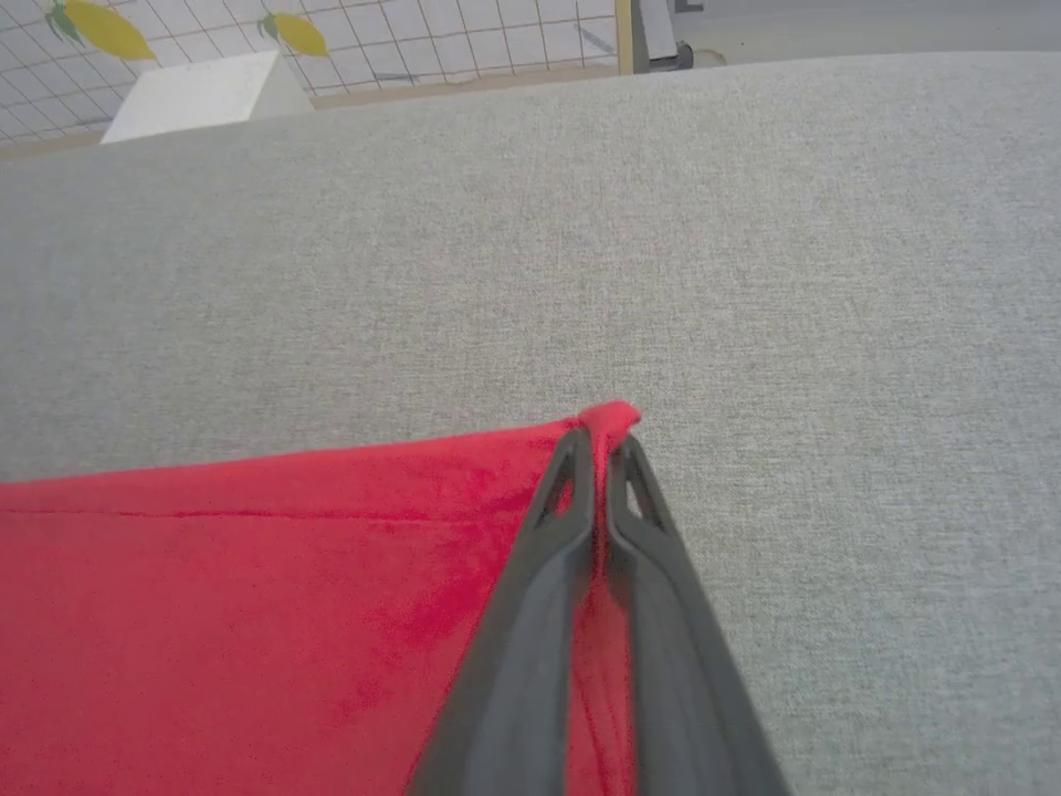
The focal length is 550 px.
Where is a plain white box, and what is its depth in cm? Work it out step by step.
Location: (228, 90)
Endpoints: (121, 107), (296, 80)
Size in pixels = √((296 − 121)² + (107 − 80)²) = 177 px
Physical size ≈ 24.3 cm
Depth = focal length × physical size / size in pixels = 550 × 24.3 / 177 = 75.5 cm
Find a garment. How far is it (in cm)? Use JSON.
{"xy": [174, 631], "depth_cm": 16.0}
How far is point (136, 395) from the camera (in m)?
0.208
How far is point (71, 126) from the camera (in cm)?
82.3
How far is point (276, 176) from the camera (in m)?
0.267
